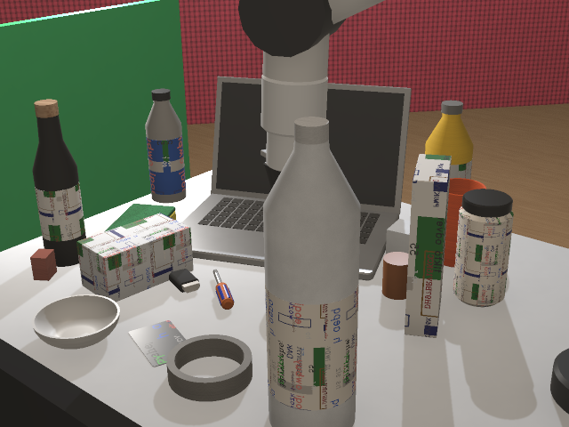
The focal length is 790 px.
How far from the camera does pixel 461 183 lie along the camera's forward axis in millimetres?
1116

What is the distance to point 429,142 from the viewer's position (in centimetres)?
114.3

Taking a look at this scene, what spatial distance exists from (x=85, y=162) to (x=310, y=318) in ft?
2.826

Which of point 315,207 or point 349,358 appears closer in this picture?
point 315,207

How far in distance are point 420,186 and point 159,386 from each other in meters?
0.357

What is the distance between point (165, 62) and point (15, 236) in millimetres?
441

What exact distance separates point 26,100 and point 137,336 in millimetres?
570

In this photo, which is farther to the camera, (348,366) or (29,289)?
(29,289)

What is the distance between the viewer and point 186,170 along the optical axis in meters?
1.660

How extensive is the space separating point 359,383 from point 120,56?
2.806 feet

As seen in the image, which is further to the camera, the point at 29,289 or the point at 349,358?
the point at 29,289

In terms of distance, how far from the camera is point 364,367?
0.882m

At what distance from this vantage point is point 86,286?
105.7 cm

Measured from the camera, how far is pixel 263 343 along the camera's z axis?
0.930 meters

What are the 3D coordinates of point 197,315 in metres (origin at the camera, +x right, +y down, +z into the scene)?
(-0.109, 0.128, 0.992)

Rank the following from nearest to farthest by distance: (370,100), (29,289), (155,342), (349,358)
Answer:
(349,358), (155,342), (29,289), (370,100)

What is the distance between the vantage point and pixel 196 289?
1.046 m

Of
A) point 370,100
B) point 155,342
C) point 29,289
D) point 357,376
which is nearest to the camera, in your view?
point 357,376

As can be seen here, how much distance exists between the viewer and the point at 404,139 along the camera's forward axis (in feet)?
4.034

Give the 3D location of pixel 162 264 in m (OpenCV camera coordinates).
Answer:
(-0.164, 0.069, 1.060)

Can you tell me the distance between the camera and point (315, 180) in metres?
0.677

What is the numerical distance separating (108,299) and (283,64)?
387 millimetres

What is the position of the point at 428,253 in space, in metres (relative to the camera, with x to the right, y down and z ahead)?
(0.162, 0.046, 0.895)
